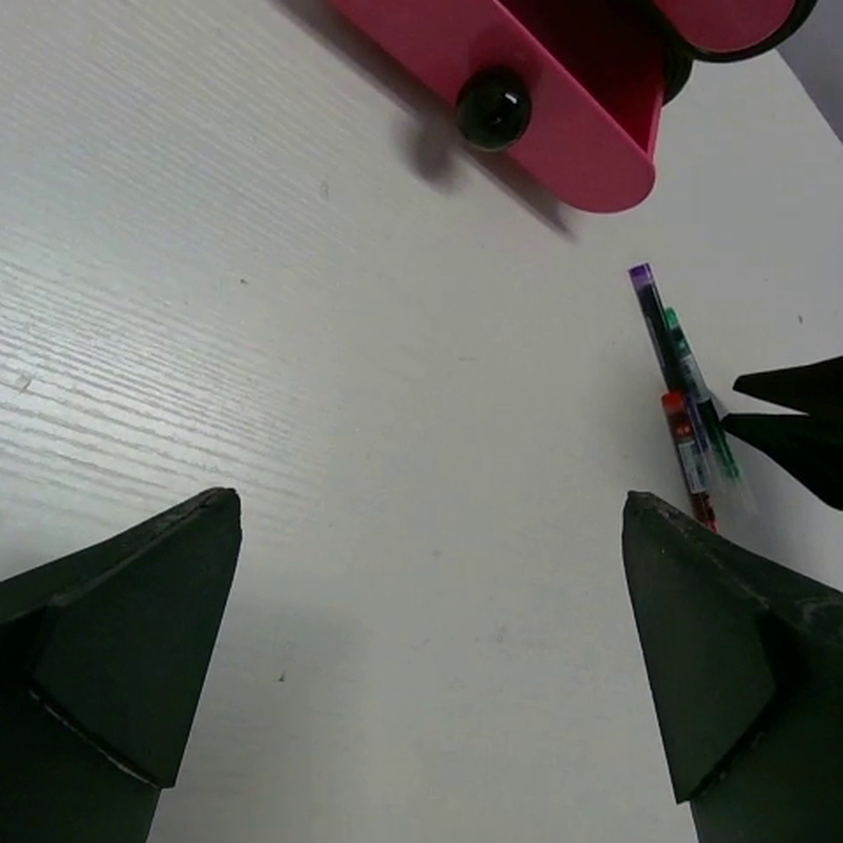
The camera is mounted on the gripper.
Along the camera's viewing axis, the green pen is 40 cm out.
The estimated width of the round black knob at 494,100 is 3 cm.
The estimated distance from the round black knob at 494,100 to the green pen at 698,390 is 21 cm.
